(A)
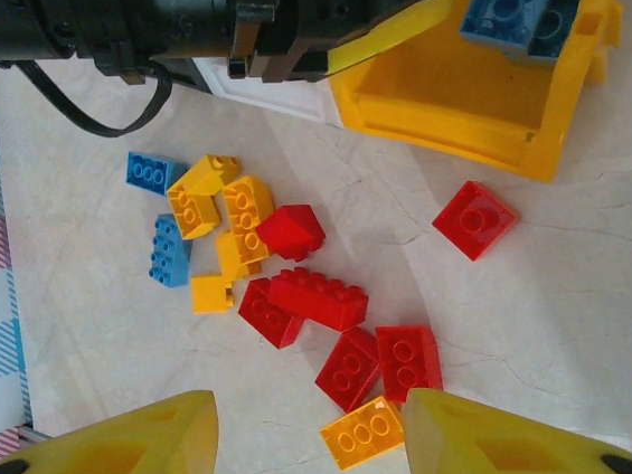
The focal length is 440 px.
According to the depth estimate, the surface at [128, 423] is 73 millimetres from the camera.
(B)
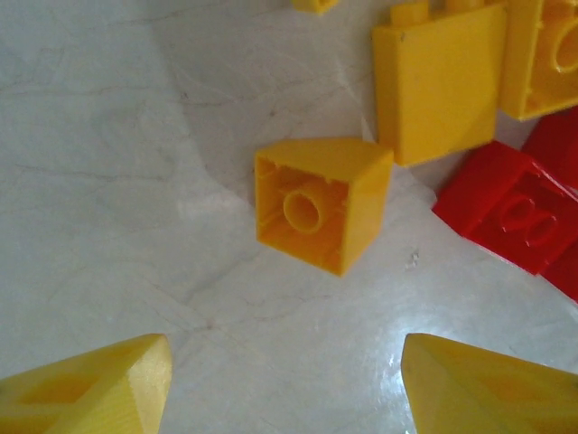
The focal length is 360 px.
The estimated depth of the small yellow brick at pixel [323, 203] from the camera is 98 millimetres.
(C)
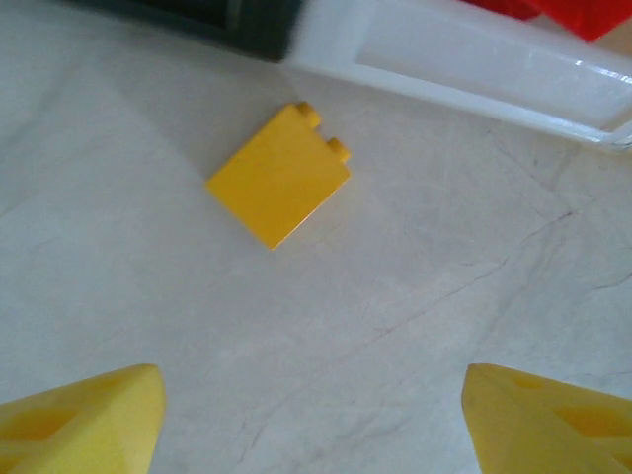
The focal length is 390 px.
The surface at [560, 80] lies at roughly 111 millimetres from the camera.
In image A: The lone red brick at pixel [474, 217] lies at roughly 241 millimetres from the camera.
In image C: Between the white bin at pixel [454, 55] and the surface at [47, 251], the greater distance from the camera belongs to the surface at [47, 251].
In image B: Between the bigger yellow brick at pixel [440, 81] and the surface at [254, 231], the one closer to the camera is the bigger yellow brick at pixel [440, 81].
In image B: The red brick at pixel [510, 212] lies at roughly 121 millimetres from the camera.
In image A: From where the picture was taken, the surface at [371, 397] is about 306 millimetres away.
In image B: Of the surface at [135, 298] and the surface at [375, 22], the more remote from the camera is the surface at [135, 298].
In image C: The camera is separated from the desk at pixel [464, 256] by 168 millimetres.
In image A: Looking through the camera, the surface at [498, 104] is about 246 millimetres away.
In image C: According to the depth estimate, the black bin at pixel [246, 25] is 96 millimetres from the camera.
